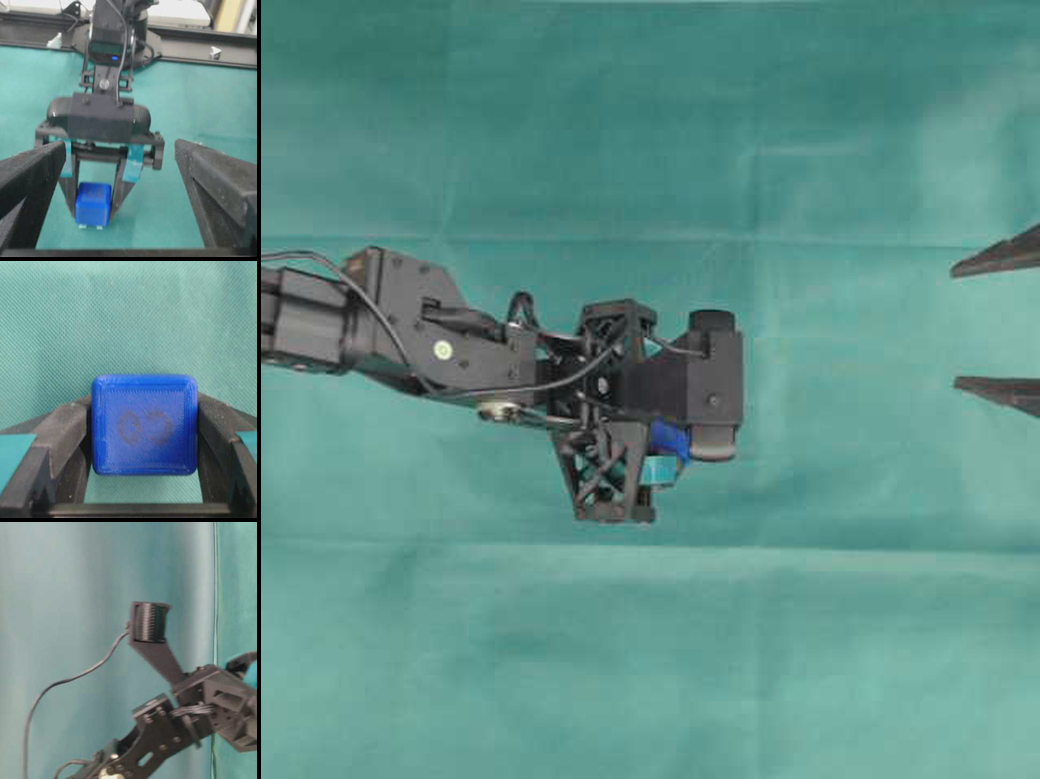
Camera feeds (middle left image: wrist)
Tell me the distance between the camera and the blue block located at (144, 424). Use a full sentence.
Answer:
In this image, the depth of the blue block located at (144, 424) is roughly 12.9 centimetres.
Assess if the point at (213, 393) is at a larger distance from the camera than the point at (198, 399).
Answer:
Yep
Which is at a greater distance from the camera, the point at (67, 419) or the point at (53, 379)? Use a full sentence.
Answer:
Between the point at (53, 379) and the point at (67, 419), the one that lies farther from the camera is the point at (53, 379).
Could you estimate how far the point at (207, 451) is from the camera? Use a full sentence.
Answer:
From where the picture was taken, the point at (207, 451) is about 12.6 centimetres away.
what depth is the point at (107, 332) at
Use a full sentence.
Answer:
From where the picture was taken, the point at (107, 332) is about 17.2 centimetres away.
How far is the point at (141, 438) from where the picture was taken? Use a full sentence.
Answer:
Along the camera's viewing axis, the point at (141, 438) is 12.9 centimetres out.
